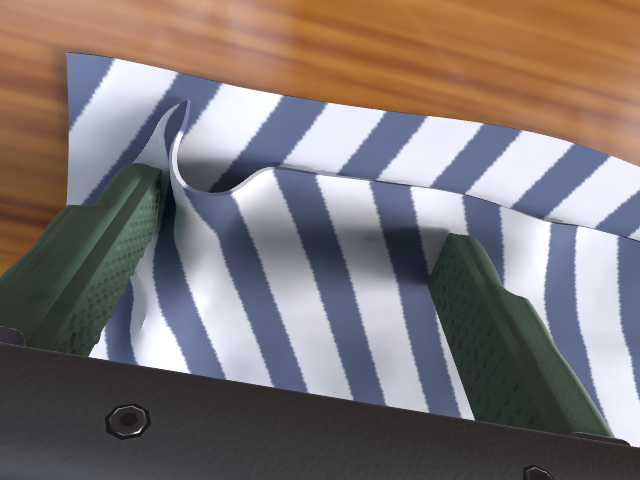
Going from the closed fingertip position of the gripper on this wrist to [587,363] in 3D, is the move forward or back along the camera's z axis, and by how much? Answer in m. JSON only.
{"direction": "forward", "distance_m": 0.023}

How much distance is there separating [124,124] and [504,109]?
106 mm

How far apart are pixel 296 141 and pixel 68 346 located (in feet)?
0.269

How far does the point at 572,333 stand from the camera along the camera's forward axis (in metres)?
0.173

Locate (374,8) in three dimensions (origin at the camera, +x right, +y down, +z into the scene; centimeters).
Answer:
(1.4, -6.0, 13.2)

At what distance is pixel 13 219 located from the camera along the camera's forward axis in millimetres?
150

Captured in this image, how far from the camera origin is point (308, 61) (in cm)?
13.6

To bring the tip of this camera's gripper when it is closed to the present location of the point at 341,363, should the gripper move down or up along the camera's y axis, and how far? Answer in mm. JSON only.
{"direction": "down", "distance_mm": 45}

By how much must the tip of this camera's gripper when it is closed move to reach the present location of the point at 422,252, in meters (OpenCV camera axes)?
(0.037, 0.007, 0.007)

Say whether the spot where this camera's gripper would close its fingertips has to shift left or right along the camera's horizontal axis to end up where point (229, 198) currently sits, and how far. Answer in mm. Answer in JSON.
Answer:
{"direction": "left", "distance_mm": 18}

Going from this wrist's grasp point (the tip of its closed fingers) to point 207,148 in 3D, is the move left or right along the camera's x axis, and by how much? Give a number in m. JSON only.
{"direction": "left", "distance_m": 0.027}

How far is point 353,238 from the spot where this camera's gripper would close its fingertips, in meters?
0.016

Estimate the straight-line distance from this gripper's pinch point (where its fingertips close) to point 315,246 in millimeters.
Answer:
7

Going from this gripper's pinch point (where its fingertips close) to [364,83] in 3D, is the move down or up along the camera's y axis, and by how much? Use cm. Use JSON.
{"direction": "up", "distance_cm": 4.0}

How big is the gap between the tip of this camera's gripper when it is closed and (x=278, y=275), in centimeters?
1.7

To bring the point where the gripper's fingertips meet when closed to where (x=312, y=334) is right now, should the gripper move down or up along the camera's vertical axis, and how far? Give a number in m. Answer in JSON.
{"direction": "down", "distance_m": 0.034}

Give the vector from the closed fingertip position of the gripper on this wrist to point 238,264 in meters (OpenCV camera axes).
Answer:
(-0.020, 0.011, 0.005)

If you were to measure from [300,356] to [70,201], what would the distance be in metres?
0.086

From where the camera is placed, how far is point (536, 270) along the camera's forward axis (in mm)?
161

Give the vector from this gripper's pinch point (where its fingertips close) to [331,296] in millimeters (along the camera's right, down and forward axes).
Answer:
(8, 21, 11)
